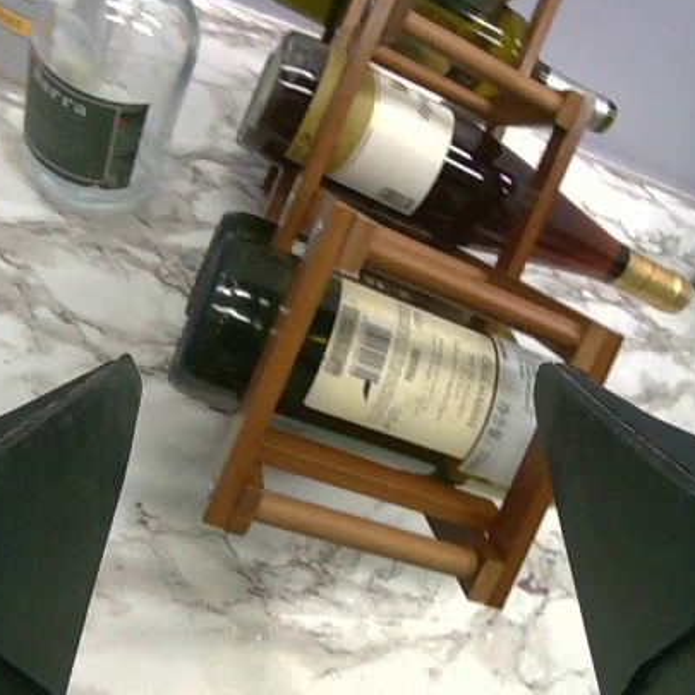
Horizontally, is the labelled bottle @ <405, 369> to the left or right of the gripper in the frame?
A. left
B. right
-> B
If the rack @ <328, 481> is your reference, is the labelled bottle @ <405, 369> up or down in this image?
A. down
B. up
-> B
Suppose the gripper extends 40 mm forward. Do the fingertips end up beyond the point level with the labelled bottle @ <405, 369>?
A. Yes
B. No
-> B
